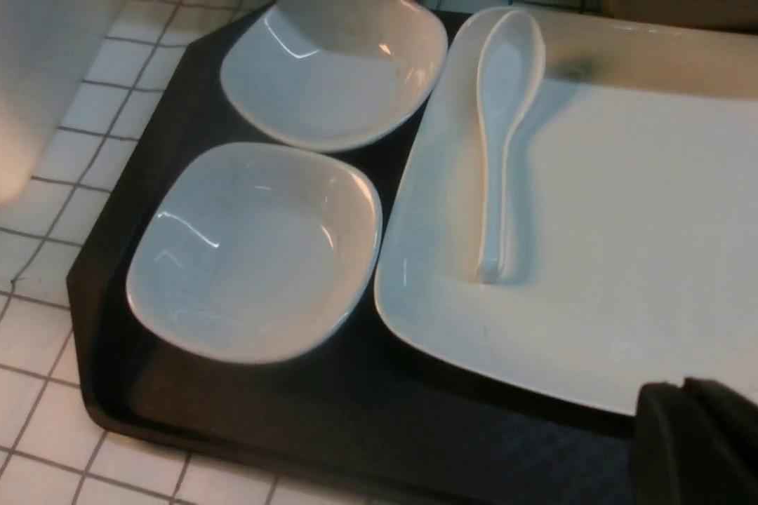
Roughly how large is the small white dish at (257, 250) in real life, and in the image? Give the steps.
Real size ≈ 12.5 cm
Edge pixels: (217, 359), (295, 148)
Size in the image = √((295 - 217)² + (359 - 148)²) = 225 px
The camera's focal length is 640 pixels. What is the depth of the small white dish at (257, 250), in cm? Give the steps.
Distance from the camera = focal length × real size / size in the image = 640 × 12.5 / 225 = 35.6 cm
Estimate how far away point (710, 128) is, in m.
0.375
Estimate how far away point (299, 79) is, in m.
0.412
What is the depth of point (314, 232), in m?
0.370
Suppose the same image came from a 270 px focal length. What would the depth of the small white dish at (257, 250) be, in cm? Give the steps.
Distance from the camera = focal length × real size / size in the image = 270 × 12.5 / 225 = 15.0 cm
